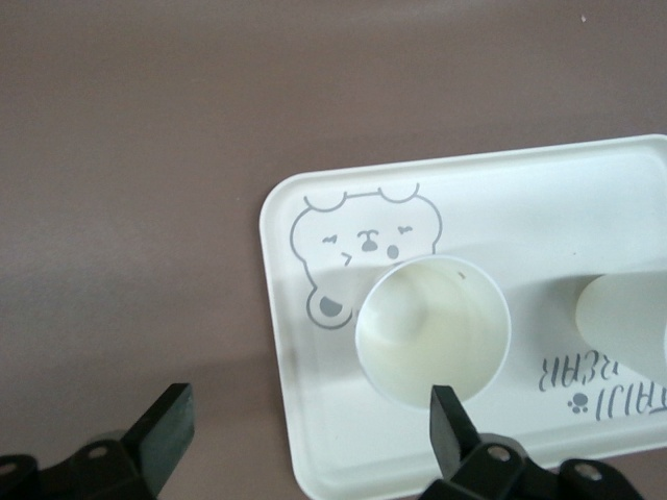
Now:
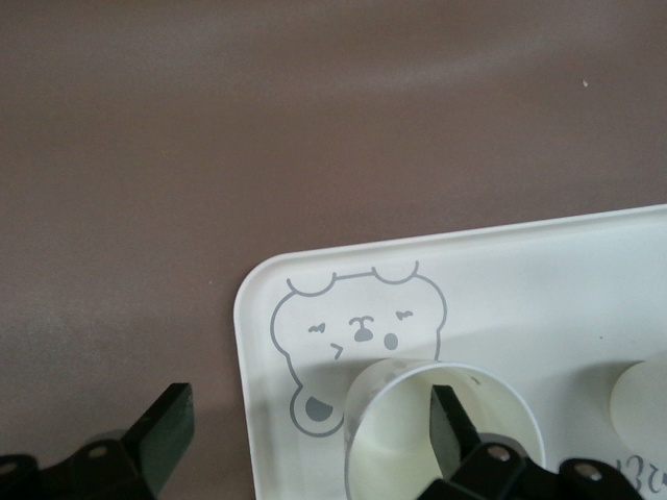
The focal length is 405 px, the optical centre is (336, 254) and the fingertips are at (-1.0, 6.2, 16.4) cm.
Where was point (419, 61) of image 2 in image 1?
out of view
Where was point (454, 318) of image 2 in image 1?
[448, 233]
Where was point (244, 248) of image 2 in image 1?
[266, 168]
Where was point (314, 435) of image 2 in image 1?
[327, 327]
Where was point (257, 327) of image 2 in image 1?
[279, 237]
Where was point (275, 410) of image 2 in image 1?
[294, 308]
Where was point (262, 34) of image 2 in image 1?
out of view
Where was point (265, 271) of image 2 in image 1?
[284, 189]
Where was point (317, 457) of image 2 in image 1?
[330, 347]
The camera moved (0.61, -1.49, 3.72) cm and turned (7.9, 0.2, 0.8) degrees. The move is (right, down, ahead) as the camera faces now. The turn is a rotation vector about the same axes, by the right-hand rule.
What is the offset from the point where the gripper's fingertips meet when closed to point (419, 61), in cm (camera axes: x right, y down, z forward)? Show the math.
Match in image 1: out of view, so can't triangulate
Depth ≈ 25.8 cm
Right of the camera = (x - centre x) · depth / focal length = (419 - 336) · 25.8 / 405 = 5.3 cm
Down from the camera = (y - centre y) · depth / focal length = (61 - 254) · 25.8 / 405 = -12.3 cm
From the fingertips = (right, down, depth) - fingertips = (5.3, -12.3, 25.8) - (-1.0, 6.2, 16.4) = (6.3, -18.5, 9.4) cm
Would the fingertips close on that exact spot? no
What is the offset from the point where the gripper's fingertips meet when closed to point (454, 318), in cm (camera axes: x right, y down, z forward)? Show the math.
Match in image 1: (448, 233)
Lens distortion: small
Without the rotation = (448, 233) rotated by (-7.9, -0.2, -0.8) degrees = (447, 287)
Disparity in y = 287 - 318 = -31 px
Pixels from centre = 287 - 254 = 33 px
Depth = (focal length · move down - pixels from centre · move ahead) / disparity = (405 · (-1.49) - 33 · 3.72) / (-31) = (-603.45 - 122.76) / (-31) = -726.21 / (-31) = 23.4 cm
Right of the camera = (x - centre x) · depth / focal length = (454 - 336) · 23.4 / 405 = 6.8 cm
Down from the camera = (y - centre y) · depth / focal length = (318 - 254) · 23.4 / 405 = 3.7 cm
From the fingertips = (right, down, depth) - fingertips = (6.8, 3.7, 23.4) - (-1.0, 6.2, 16.4) = (7.8, -2.5, 7.0) cm
Would the fingertips close on that exact spot? no
